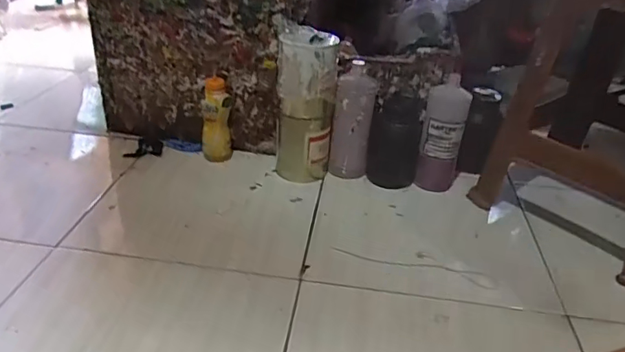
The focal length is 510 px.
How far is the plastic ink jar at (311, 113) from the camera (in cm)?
101.4
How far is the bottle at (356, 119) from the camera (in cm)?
104.3
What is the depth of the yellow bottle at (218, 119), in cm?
108.3
